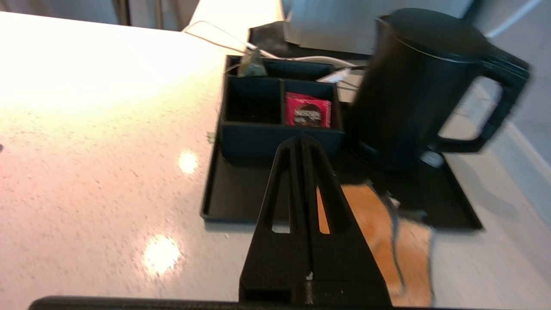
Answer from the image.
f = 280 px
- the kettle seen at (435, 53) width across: 17.4 centimeters.
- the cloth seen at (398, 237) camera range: 32.4 centimeters.
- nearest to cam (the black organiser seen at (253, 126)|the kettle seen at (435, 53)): The kettle.
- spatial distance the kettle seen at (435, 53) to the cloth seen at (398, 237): 20.9 centimeters.
